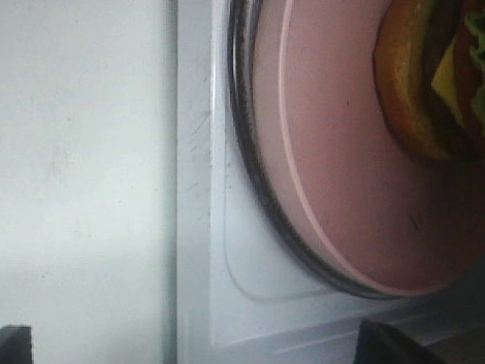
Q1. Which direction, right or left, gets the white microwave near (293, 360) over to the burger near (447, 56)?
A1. Right.

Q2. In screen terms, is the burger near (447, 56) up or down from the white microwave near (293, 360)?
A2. Up.

